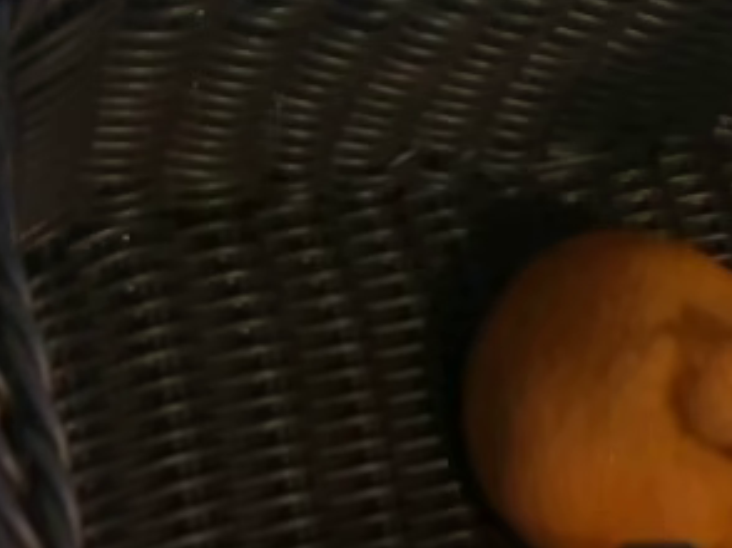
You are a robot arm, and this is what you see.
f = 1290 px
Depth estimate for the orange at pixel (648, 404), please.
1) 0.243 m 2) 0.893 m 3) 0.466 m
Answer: 1
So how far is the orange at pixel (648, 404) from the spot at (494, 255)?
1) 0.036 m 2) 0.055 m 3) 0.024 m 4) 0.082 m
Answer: 2
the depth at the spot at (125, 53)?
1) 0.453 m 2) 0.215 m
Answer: 2
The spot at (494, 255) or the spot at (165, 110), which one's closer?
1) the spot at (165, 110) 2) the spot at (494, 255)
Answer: 1
